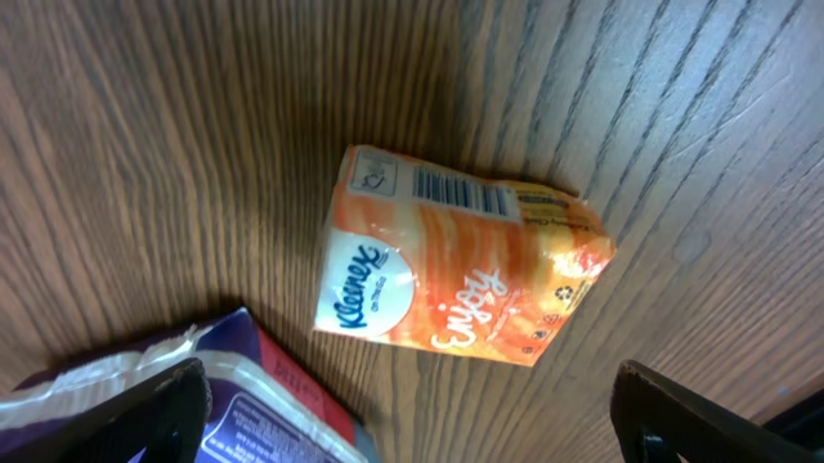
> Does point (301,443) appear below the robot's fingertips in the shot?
yes
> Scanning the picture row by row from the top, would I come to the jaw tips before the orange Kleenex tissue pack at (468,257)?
no
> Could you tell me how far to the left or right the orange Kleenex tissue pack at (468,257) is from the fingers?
1.5cm to the right
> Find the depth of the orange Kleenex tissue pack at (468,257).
about 10.5cm
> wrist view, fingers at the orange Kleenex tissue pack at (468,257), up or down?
up
